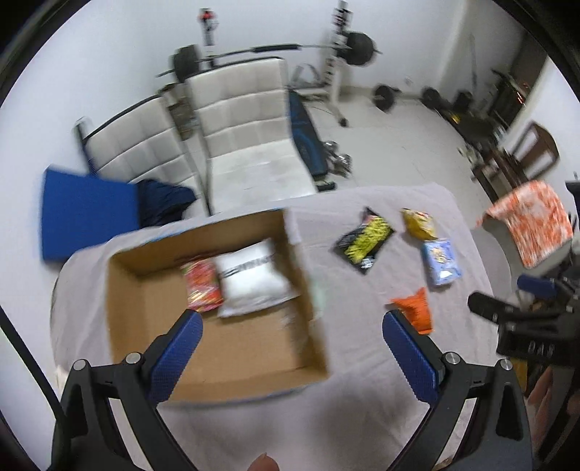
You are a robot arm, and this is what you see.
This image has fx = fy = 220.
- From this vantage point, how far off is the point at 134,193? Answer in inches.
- About 27.1 inches.
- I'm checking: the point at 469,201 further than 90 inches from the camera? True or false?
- False.
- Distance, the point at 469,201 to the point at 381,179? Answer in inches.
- About 34.4 inches.
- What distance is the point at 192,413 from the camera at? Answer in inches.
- About 11.6 inches.
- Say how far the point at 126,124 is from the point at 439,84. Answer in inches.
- About 119.7 inches.
